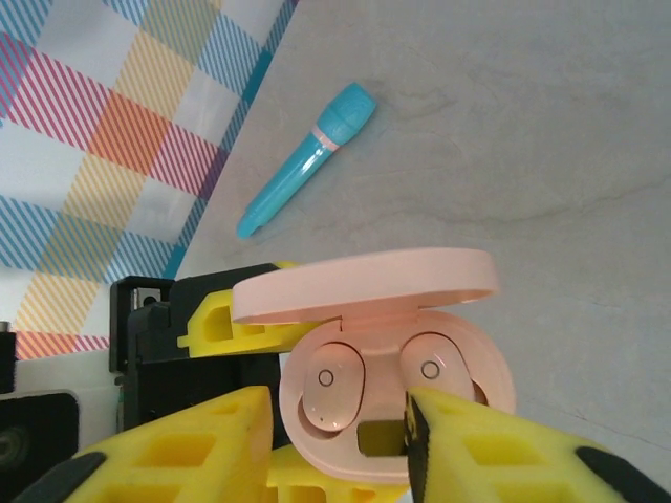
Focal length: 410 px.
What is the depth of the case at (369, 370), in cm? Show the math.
Real span ≈ 5.6 cm
Edge pixels: (280, 385), (498, 350)
Span in pixels = √((498 - 280)² + (385 - 350)²) = 221 px
Distance = focal length · real span / span in pixels = 410 · 5.6 / 221 = 10.4 cm
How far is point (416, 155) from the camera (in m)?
0.416
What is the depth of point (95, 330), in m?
0.627
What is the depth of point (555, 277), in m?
0.313
